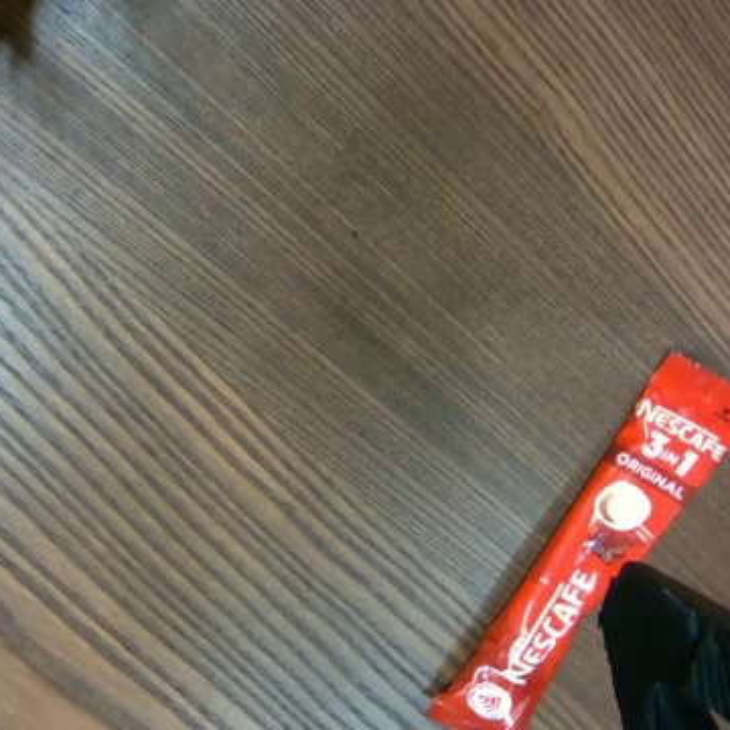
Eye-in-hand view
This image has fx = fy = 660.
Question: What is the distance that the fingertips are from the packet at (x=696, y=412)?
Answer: 184 millimetres.

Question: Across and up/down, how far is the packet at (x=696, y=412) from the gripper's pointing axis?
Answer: 137 millimetres right and 37 millimetres down.

